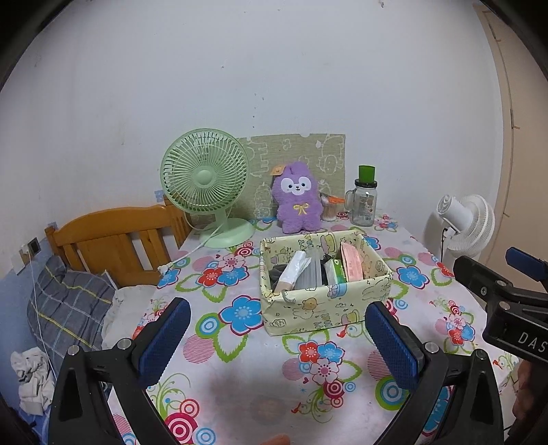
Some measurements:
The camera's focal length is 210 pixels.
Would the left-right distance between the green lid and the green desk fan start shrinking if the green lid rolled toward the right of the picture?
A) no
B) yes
A
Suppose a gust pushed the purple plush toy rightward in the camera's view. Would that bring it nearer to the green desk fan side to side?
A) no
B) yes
A
